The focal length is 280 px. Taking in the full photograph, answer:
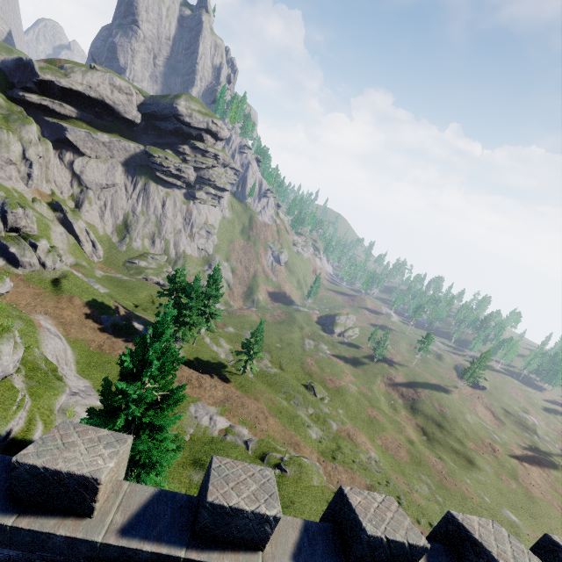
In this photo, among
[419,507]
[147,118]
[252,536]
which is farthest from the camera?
[147,118]

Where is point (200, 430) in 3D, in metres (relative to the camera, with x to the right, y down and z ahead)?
(-8.25, 15.38, 28.86)

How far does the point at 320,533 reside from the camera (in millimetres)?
5676

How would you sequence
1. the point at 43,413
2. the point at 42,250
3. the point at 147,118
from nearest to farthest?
the point at 43,413
the point at 42,250
the point at 147,118

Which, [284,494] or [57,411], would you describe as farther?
[284,494]

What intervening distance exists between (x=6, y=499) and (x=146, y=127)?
90.3m

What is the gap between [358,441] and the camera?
4394 cm

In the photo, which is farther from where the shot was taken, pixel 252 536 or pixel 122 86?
pixel 122 86

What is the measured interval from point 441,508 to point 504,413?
55.9 meters

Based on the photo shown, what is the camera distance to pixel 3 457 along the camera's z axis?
504cm

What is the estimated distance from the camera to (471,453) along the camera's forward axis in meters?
56.2

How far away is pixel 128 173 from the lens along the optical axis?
72.4 meters

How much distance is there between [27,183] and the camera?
5416 cm

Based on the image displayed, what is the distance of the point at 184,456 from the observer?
78.2 feet

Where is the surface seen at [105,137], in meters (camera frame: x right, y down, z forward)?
(-41.69, -34.17, 66.88)

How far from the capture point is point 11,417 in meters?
16.3

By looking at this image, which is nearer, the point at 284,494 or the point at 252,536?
the point at 252,536

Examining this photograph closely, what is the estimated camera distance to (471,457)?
5500cm

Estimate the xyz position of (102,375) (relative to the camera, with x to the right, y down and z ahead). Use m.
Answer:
(-19.96, 10.55, 31.39)

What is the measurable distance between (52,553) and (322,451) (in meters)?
39.0

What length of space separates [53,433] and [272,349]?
61150 millimetres

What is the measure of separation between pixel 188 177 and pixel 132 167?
14.1 m

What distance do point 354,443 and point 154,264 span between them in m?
58.7
